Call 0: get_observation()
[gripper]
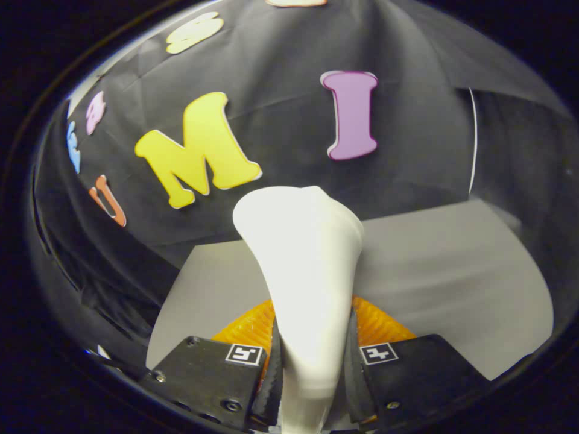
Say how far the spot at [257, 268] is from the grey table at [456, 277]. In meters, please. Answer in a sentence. The spot at [257, 268] and the grey table at [456, 277] are 0.249 m apart.
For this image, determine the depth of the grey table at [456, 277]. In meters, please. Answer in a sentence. Seen from the camera, the grey table at [456, 277] lies at a depth of 0.146 m.
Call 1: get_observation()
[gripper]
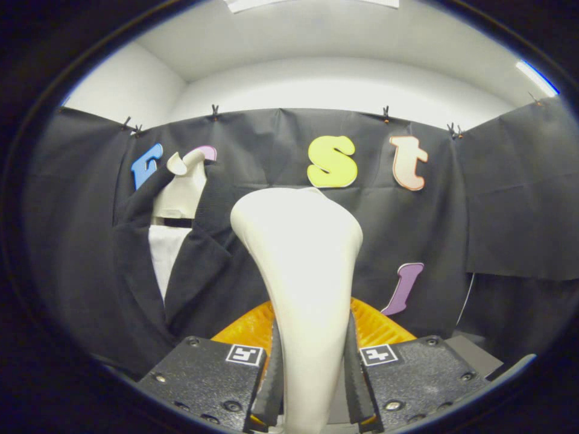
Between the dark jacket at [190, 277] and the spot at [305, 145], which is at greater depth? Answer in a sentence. Comparing the dark jacket at [190, 277] with the spot at [305, 145], the object at greater depth is the spot at [305, 145].
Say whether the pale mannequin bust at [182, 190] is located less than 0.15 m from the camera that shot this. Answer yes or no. no
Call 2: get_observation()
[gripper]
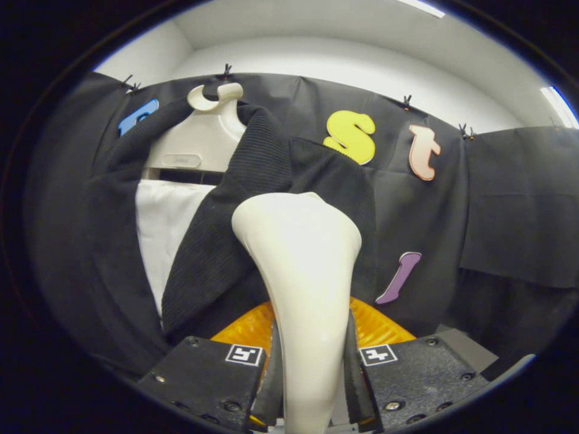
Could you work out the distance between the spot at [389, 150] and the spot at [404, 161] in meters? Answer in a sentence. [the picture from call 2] The Euclidean distance from the spot at [389, 150] to the spot at [404, 161] measures 0.076 m.
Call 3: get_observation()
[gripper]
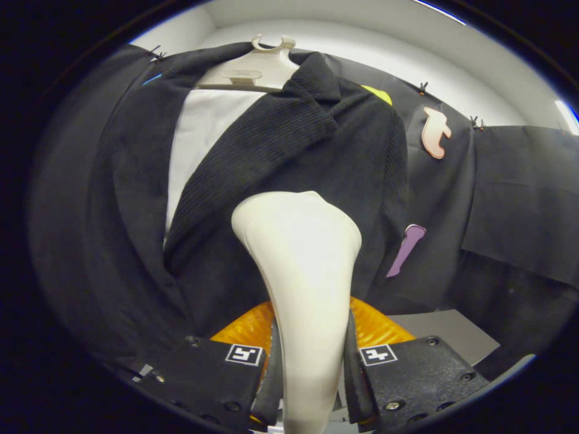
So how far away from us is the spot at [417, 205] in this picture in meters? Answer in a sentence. From the viewpoint of this photo, the spot at [417, 205] is 0.656 m away.
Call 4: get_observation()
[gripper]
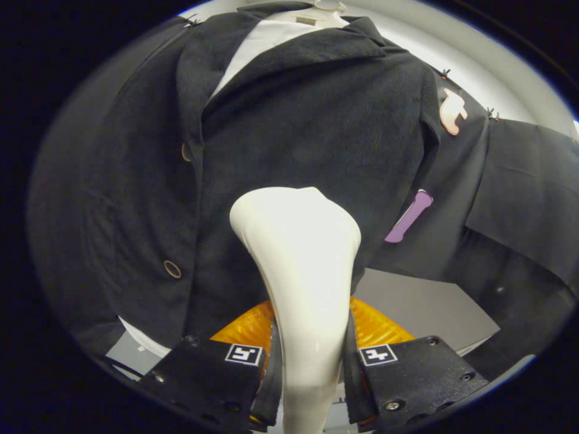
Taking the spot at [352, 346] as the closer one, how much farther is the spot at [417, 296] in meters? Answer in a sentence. In this image, the spot at [417, 296] is behind the spot at [352, 346] by roughly 0.343 m.
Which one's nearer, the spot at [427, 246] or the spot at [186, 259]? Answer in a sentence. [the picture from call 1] Measured from the camera, the closer of the spot at [427, 246] and the spot at [186, 259] is the spot at [186, 259].
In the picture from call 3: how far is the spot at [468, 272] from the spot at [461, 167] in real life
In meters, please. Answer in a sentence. Taking depth into account, the spot at [461, 167] and the spot at [468, 272] are 0.579 m apart.
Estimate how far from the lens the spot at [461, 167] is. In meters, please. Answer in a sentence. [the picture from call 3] The spot at [461, 167] lies at roughly 0.630 m from the camera.
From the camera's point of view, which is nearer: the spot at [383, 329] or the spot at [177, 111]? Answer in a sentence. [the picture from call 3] When the spot at [383, 329] and the spot at [177, 111] are compared by distance to the camera, the closer is the spot at [383, 329].
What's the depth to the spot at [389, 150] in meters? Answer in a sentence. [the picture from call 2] The range from the camera to the spot at [389, 150] is 0.617 m.
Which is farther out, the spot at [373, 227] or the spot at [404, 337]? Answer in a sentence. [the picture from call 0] Checking the spot at [373, 227] against the spot at [404, 337], the farther from the camera turns out to be the spot at [373, 227].
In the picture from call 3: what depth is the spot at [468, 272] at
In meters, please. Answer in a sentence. Looking through the camera, the spot at [468, 272] is about 0.613 m away.
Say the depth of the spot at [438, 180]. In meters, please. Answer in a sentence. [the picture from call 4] The spot at [438, 180] has a depth from the camera of 0.636 m.
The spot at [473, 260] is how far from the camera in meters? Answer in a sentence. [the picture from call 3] The distance from the camera to the spot at [473, 260] is 0.600 m.
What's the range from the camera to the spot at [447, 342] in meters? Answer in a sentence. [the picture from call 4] The distance from the camera to the spot at [447, 342] is 0.245 m.
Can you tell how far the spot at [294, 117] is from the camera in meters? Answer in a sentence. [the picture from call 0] The spot at [294, 117] lies at roughly 0.407 m from the camera.
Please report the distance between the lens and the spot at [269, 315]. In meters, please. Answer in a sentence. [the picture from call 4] The camera sees the spot at [269, 315] at a depth of 0.106 m.
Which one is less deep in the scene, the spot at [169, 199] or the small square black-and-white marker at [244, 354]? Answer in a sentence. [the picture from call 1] Of the two, the spot at [169, 199] and the small square black-and-white marker at [244, 354], the one nearest the camera is the small square black-and-white marker at [244, 354].
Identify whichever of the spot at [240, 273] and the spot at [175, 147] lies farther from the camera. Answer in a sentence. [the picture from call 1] Checking the spot at [240, 273] against the spot at [175, 147], the farther from the camera turns out to be the spot at [175, 147].
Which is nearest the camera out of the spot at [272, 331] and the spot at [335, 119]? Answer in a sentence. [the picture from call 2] Of the spot at [272, 331] and the spot at [335, 119], nearest the camera position is the spot at [272, 331].
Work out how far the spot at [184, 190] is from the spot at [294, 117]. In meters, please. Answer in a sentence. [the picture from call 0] Going straight from the spot at [184, 190] to the spot at [294, 117] covers 0.397 m.
